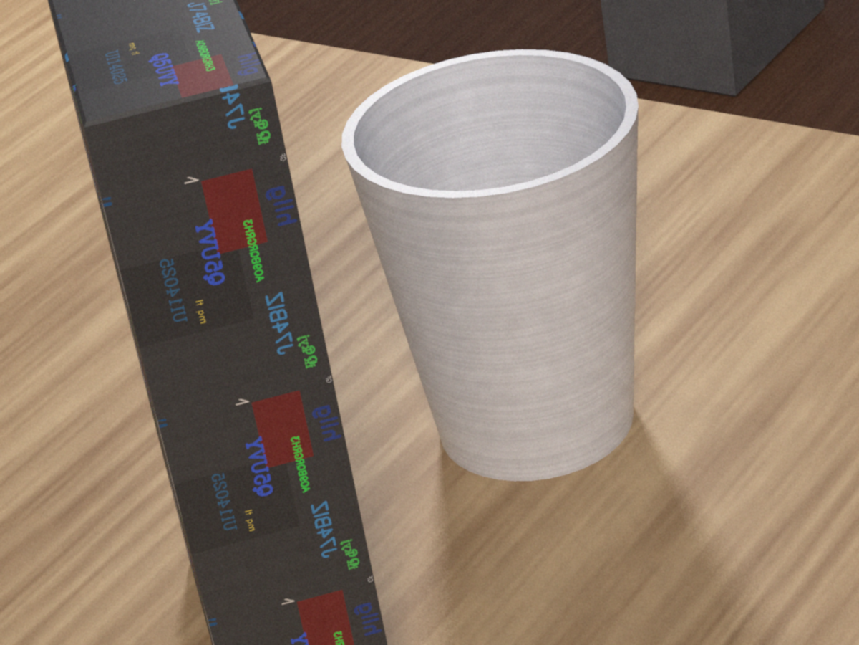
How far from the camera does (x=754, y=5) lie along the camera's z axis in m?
2.241

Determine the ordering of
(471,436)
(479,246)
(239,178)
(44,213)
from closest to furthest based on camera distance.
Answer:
(239,178) → (479,246) → (471,436) → (44,213)

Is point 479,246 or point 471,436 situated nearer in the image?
point 479,246

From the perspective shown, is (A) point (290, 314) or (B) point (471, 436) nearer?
(A) point (290, 314)

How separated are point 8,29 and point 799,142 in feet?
1.055

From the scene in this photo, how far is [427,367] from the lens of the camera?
2.234ft

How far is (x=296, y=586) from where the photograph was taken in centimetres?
58.7

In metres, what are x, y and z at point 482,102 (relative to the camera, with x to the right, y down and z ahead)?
(0.014, -0.059, 0.697)

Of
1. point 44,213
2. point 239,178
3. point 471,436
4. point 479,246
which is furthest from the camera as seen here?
point 44,213

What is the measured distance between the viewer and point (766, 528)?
65.8 cm

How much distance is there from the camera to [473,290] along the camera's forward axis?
0.650 m

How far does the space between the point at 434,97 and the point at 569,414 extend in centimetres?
9.2

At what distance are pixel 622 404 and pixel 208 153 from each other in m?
0.198

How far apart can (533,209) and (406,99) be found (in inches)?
2.74

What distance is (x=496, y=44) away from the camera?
2405mm

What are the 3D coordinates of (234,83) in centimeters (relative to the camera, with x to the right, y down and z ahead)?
(-3.9, -4.8, 52.3)

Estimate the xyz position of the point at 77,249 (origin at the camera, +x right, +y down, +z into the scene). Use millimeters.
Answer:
(-112, -23, 831)

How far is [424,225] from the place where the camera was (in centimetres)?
64.2

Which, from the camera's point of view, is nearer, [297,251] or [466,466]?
[297,251]

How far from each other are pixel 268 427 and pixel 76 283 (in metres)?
0.262

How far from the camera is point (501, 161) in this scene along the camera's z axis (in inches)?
27.71

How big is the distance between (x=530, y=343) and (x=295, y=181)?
205 millimetres

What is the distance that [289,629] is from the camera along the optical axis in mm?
593
